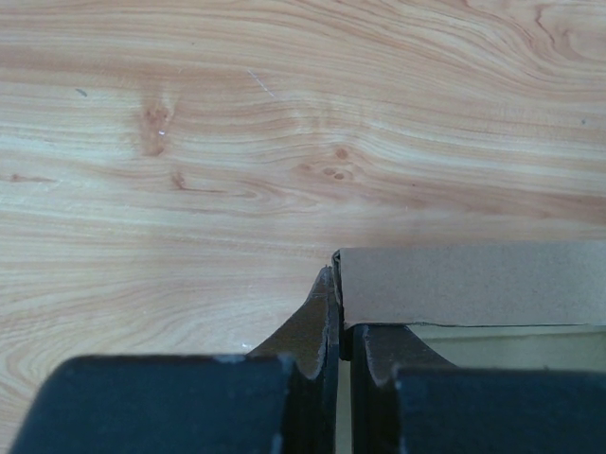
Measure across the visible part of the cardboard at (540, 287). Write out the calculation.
True size ≈ 2.1 cm
Edge pixels: (540, 242), (541, 324)
Size in the image = √((541 − 540)² + (324 − 242)²) = 82 px
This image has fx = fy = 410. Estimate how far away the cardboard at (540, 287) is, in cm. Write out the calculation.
Depth = focal length × true size / size in the image = 410 × 2.1 / 82 = 10.5 cm
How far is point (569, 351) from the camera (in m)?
0.182
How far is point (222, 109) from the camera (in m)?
0.200
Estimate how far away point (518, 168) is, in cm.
19.9
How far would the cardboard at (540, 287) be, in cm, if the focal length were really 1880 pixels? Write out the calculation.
Depth = focal length × true size / size in the image = 1880 × 2.1 / 82 = 48.1 cm
